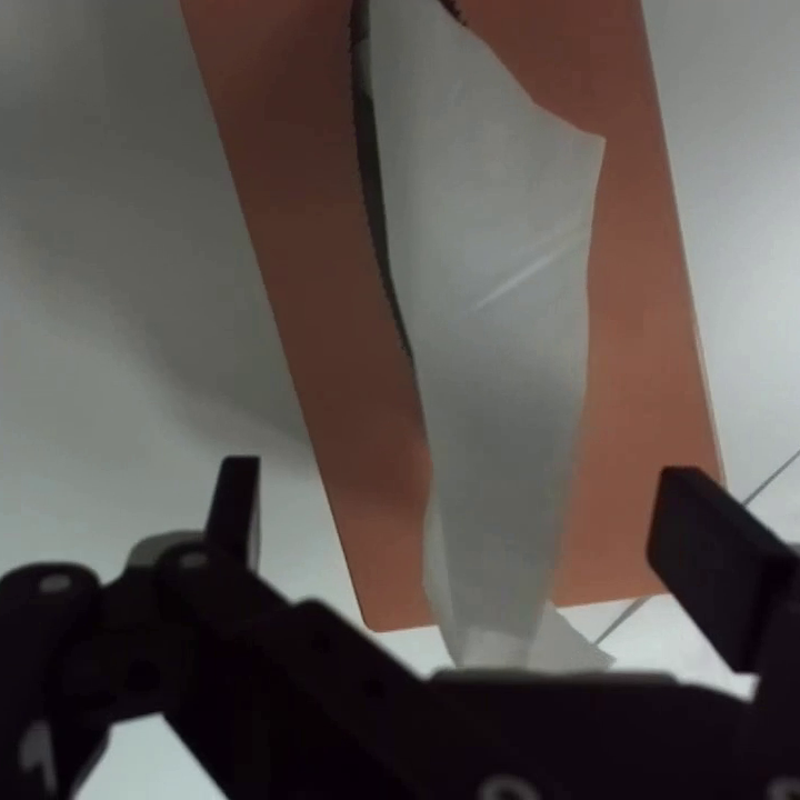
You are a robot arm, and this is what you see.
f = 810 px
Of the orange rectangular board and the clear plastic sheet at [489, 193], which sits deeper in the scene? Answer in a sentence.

When the orange rectangular board and the clear plastic sheet at [489, 193] are compared by camera distance, the farther is the orange rectangular board.

